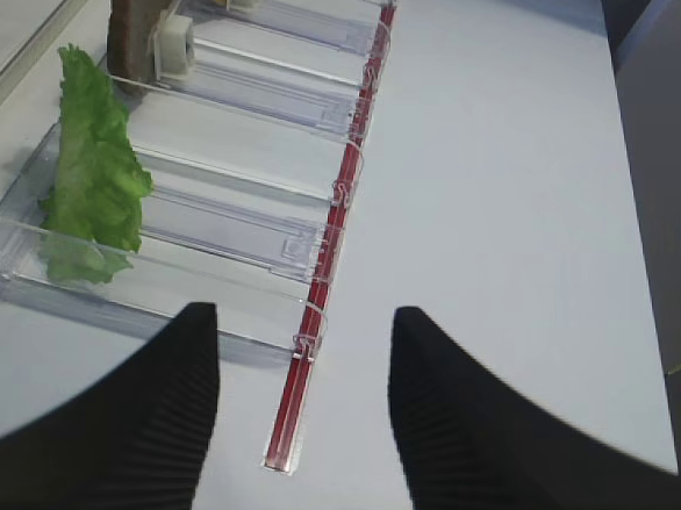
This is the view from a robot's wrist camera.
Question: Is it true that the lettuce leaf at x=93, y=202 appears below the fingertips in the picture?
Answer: no

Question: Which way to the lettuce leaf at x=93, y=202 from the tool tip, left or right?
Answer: left

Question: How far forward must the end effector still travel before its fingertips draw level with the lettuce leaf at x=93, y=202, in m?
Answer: ~0.148 meters

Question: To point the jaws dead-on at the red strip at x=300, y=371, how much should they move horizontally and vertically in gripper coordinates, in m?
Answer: 0.005 meters to the left, 0.113 meters down

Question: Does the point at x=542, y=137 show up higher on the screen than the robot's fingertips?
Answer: yes

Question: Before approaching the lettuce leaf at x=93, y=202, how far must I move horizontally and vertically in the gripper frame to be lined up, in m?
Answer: 0.102 meters to the left, 0.024 meters down

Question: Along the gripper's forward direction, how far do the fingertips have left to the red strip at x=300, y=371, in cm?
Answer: ~13.8 centimeters

